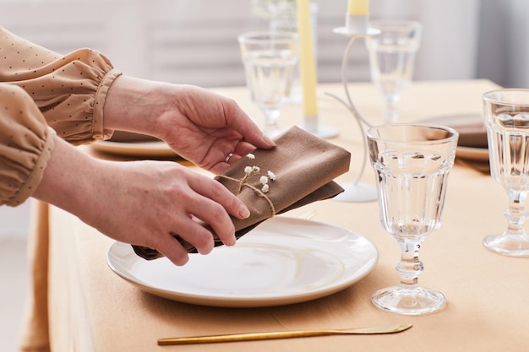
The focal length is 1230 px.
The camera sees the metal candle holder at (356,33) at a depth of 1.46 m.
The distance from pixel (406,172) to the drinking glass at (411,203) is 0.03 m.
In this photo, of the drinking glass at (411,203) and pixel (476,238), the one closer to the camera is the drinking glass at (411,203).
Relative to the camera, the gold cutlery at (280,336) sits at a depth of 1.07 m.
